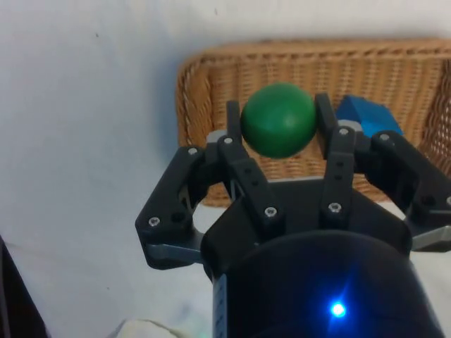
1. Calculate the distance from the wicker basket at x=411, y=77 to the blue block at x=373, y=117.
0.064 meters
